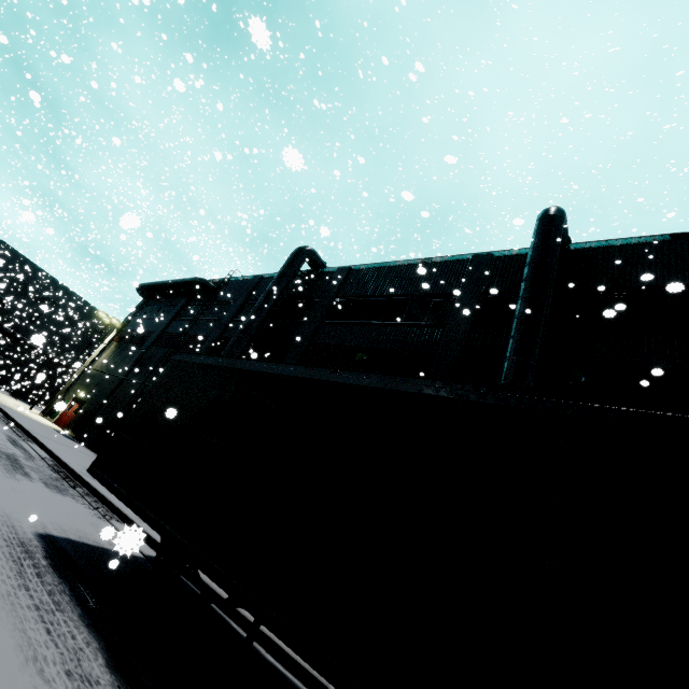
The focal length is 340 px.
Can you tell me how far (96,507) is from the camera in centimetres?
962

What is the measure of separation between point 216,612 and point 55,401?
31250 mm

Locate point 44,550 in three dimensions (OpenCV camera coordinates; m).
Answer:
(-4.90, 3.37, 5.63)

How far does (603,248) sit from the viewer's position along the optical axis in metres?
13.2

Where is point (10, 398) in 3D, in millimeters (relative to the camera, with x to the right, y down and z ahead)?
(-29261, 4759, 30156)

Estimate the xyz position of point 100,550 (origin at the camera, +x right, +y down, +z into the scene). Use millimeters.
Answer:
(-4847, 4098, 6848)

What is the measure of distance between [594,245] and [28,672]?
57.9 ft

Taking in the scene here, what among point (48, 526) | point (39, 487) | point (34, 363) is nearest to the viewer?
point (48, 526)

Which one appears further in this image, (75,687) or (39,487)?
(39,487)

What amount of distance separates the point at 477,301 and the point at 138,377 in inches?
918

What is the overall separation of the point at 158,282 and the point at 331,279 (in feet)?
63.0

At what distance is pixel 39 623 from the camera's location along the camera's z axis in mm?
3814

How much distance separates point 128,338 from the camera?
30.3 metres

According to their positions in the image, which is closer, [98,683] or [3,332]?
[98,683]

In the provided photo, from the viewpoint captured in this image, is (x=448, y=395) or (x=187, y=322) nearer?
(x=448, y=395)

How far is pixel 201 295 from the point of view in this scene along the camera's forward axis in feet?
94.0

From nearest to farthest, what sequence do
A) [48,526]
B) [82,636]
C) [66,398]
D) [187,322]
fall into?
[82,636], [48,526], [187,322], [66,398]

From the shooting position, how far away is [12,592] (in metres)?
4.13

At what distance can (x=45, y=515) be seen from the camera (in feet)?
23.9

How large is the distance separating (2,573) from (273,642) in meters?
4.08

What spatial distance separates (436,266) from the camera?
17109 millimetres

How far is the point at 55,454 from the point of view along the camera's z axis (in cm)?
1348

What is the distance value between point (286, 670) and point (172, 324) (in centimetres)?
2660
